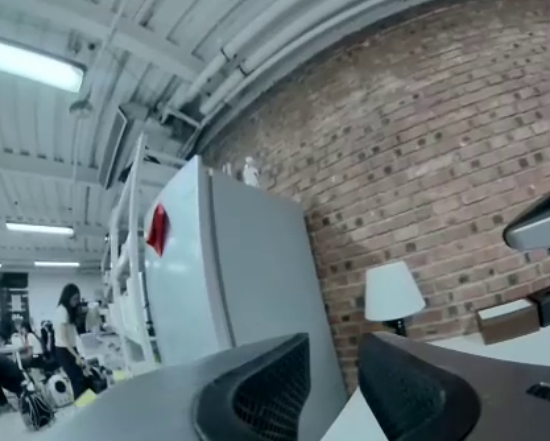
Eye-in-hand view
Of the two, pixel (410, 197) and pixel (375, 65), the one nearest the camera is pixel (410, 197).
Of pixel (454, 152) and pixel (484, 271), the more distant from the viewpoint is pixel (454, 152).
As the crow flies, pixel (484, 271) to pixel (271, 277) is 78 cm.
